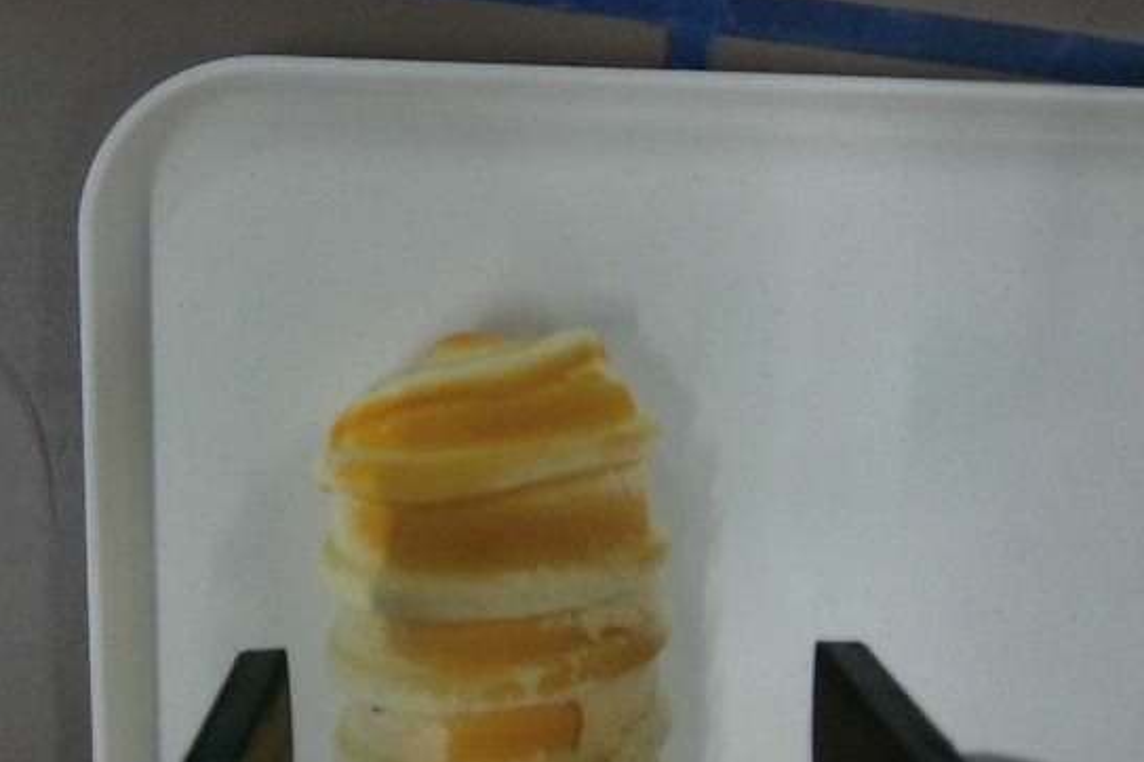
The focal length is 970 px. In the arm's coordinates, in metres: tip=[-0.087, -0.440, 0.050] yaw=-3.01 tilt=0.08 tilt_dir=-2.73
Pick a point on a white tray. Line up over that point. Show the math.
White tray: pixel (864, 287)
Where the gripper would land: (537, 651)
Offset right in the picture ≈ 0.077 m
Offset up in the picture ≈ 0.062 m
Picture right, in the arm's axes = (cos(yaw), sin(yaw)) = (cos(-3.01), sin(-3.01)) = (-0.991, -0.131)
Picture up, in the arm's axes = (-sin(yaw), cos(yaw)) = (0.131, -0.991)
Move = offset right × picture right + offset up × picture up = 0.077 × (-0.991, -0.131) + 0.062 × (0.131, -0.991) = (-0.068, -0.072) m
Target = tip + move = (-0.087, -0.440) + (-0.068, -0.072) = (-0.155, -0.512) m
Length of the move = √((-0.068)² + (-0.072)²) = 0.099 m
Lined up before moving (within 0.02 m)? 0.099 ≥ 0.02, so no
